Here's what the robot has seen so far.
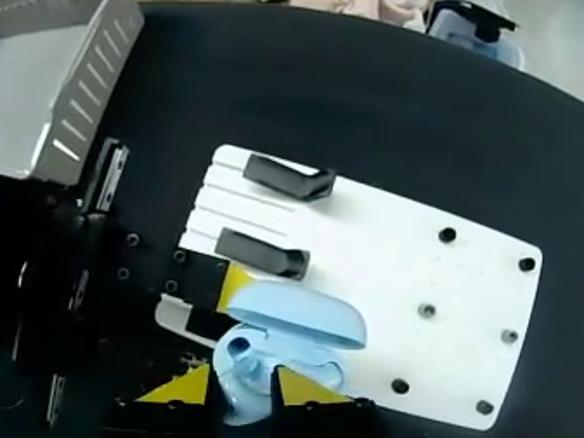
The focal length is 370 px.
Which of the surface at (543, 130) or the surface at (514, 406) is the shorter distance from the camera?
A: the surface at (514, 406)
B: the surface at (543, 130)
A
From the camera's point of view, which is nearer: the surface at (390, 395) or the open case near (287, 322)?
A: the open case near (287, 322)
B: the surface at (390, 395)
A
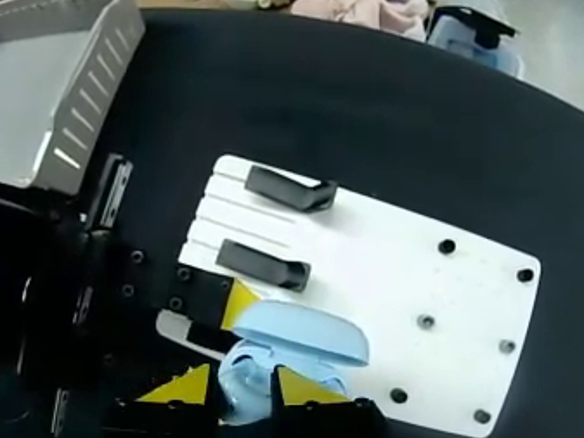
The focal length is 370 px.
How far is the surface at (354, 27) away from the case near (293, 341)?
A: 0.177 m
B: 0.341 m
B
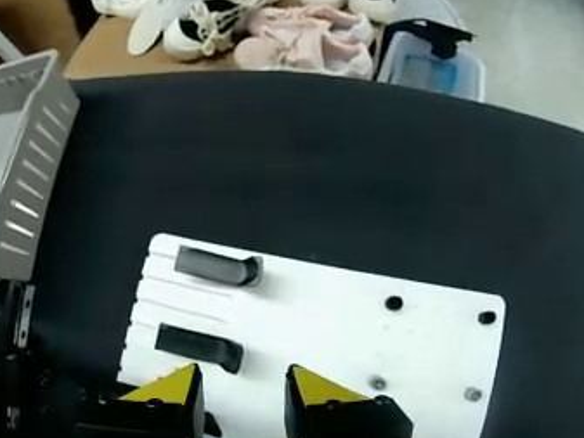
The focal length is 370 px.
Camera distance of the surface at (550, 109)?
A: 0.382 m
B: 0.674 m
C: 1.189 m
C
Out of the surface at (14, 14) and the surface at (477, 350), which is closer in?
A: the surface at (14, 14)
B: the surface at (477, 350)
B
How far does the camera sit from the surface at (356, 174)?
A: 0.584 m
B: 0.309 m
B
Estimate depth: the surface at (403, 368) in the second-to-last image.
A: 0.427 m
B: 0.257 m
B
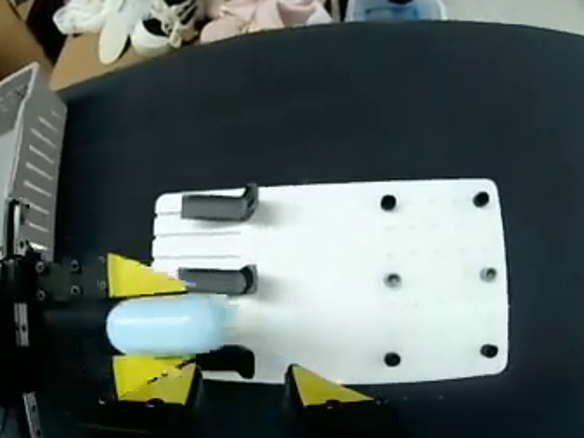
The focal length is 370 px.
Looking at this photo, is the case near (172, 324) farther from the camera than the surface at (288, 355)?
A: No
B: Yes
A
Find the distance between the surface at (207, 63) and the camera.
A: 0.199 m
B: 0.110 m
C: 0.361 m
C
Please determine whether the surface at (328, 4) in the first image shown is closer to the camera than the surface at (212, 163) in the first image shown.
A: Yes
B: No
B
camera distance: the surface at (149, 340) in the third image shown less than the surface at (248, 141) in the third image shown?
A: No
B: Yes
B
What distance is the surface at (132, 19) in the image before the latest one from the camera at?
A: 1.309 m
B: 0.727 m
B
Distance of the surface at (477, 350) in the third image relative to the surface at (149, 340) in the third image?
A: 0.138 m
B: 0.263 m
B
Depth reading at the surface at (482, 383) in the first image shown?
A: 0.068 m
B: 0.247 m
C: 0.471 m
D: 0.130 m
B
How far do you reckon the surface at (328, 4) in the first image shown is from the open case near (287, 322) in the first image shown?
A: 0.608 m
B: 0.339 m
A
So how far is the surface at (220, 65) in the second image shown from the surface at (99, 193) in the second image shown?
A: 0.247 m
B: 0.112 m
A
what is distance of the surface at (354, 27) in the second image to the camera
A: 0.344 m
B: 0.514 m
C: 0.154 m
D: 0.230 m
A
